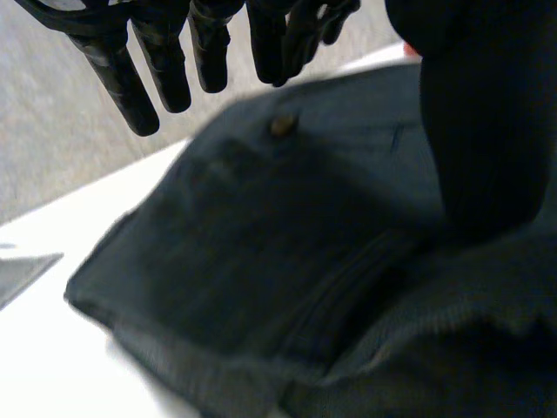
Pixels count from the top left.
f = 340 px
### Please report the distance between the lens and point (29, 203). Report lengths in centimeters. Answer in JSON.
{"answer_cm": 55.5}

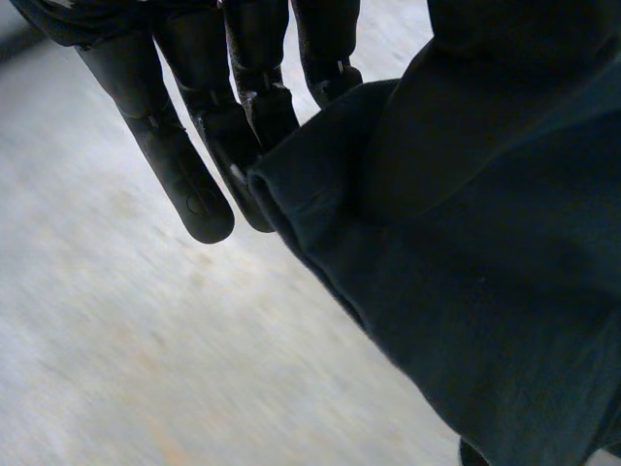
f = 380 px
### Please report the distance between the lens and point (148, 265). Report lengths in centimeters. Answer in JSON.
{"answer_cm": 65.5}

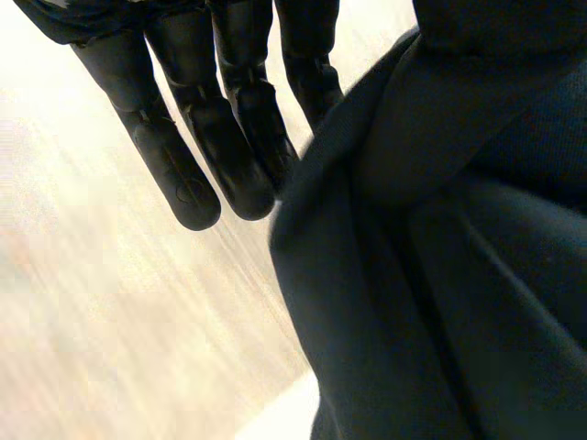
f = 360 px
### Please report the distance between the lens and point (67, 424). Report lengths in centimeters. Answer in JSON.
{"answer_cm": 46.6}

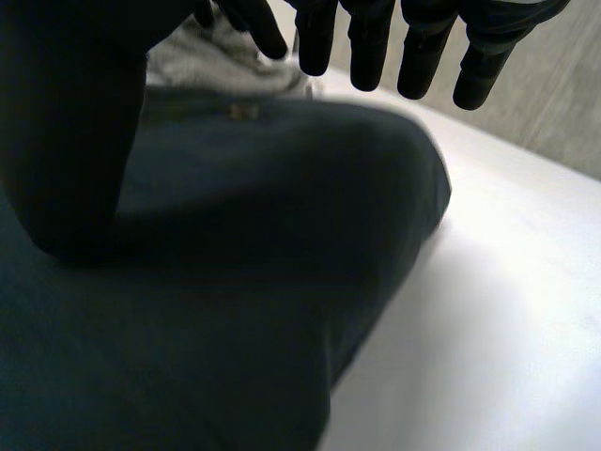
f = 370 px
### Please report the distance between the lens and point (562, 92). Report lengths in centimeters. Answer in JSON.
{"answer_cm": 49.4}

